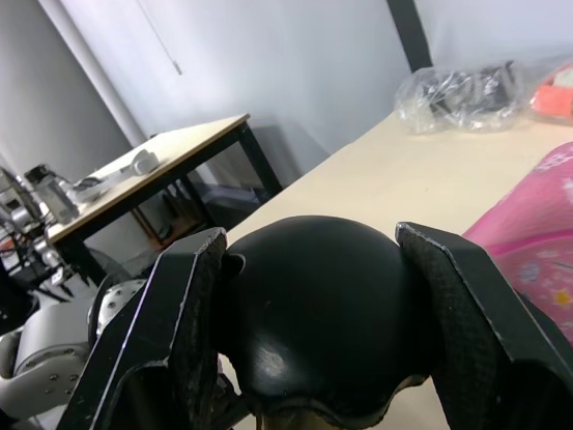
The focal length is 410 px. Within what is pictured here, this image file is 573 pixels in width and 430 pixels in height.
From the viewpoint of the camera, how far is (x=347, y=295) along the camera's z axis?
0.247 feet

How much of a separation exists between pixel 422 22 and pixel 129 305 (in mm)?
944

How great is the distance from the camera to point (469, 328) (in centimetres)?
6.6

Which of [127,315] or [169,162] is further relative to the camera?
[169,162]

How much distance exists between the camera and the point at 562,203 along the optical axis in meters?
0.17

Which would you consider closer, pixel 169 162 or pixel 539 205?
pixel 539 205

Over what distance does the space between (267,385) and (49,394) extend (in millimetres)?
259

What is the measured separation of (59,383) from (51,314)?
0.05m

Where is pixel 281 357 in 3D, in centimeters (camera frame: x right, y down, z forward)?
(-0.1, 2.4, 6.9)

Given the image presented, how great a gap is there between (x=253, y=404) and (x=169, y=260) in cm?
2.9

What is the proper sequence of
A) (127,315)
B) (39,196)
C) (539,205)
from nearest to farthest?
1. (127,315)
2. (539,205)
3. (39,196)

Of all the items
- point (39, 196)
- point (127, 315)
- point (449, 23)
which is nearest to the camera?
point (127, 315)

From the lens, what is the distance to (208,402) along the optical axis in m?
0.08

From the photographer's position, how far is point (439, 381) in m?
0.08

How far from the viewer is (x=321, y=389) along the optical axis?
0.07m

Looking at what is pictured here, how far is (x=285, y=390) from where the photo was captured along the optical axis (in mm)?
67

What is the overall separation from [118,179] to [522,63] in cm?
123.8

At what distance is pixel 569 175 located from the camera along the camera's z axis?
0.17 m

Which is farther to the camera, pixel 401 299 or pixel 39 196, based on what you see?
pixel 39 196

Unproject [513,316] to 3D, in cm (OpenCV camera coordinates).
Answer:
(3.4, 1.5, 6.3)

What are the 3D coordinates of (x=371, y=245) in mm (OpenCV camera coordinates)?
(18, 6, 88)

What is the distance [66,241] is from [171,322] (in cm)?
129.4

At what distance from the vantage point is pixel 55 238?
1166 mm
